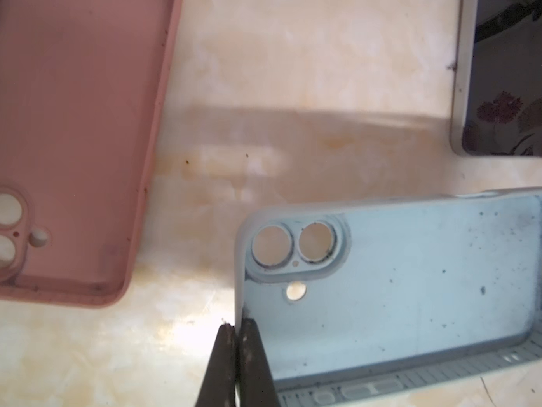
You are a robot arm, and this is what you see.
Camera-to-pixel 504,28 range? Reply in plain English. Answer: 16 centimeters.
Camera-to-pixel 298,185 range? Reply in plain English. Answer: 14 centimeters.
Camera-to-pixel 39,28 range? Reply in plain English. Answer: 9 centimeters.
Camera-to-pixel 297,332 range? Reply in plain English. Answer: 11 centimeters.
